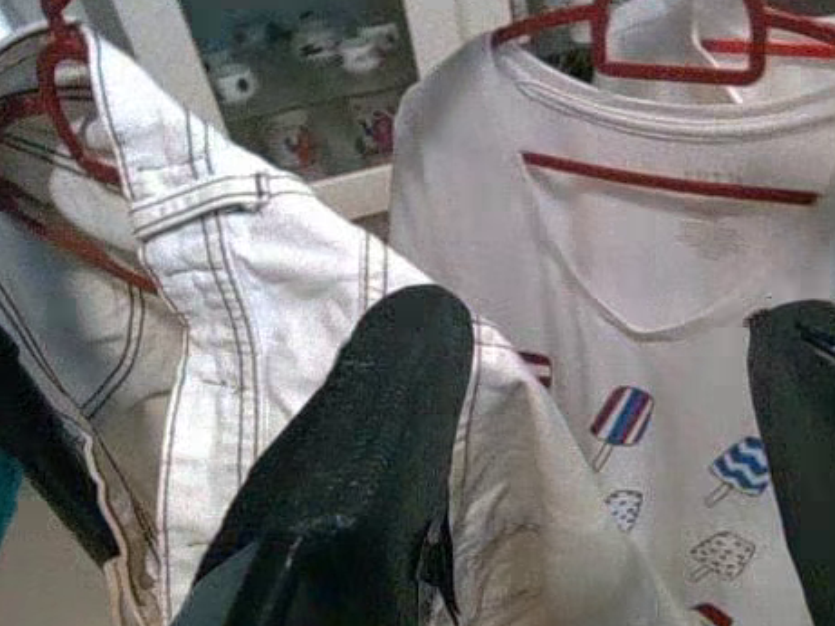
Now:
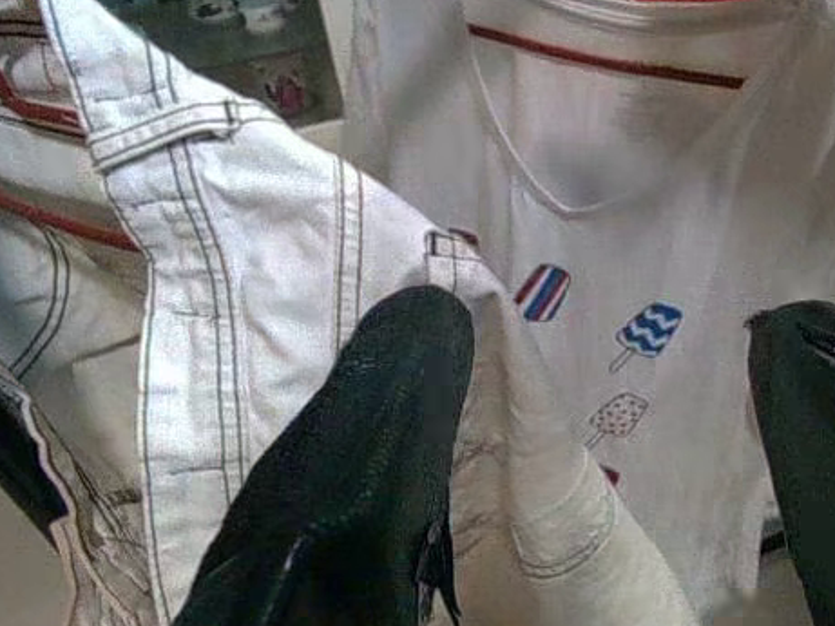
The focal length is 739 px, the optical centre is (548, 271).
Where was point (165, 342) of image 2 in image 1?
[193, 412]
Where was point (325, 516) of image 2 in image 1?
on the gripper
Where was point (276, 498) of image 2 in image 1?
on the gripper
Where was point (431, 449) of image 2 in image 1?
on the gripper
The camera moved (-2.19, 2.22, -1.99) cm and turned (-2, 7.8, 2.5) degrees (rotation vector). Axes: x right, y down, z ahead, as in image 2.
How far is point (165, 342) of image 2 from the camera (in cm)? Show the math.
In image 1: (193, 412)
Lens distortion: small
Corrected for the turn = (193, 412) rotated by (2, -7.8, -2.5) degrees = (69, 414)
Shift in x = 69 − 165 = -96 px
Pixels from centre = 69 − 548 = -479 px
Depth = (focal length × move right − pixels from centre × move ahead) / shift = (739 × (-2.19) − (-479) × (-1.99)) / (-96) = (-1618.41 − 953.21) / (-96) = -2571.62 / (-96) = 26.8 cm
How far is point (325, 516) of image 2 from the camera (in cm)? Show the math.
In image 1: it moves with the camera, so can't triangulate
Depth ≈ 6.1 cm
